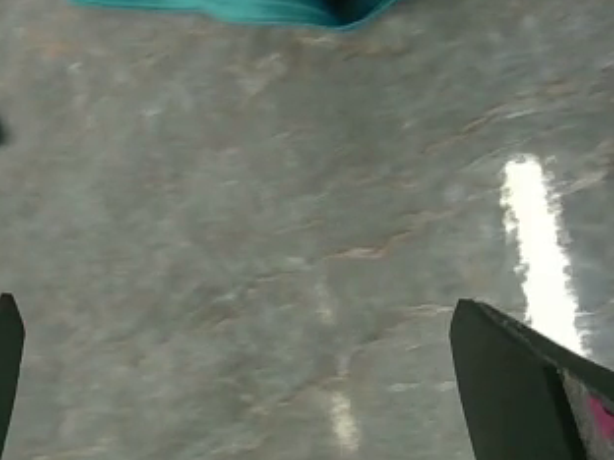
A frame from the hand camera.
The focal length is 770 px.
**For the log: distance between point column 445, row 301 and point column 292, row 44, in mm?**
118 mm.

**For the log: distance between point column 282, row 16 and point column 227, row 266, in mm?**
120 mm.

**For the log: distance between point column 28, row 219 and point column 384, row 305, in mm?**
236 mm.

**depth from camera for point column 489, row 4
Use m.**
0.260 m.

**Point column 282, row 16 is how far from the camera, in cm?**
27.9 cm.

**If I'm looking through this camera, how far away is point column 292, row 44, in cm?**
30.9 cm.

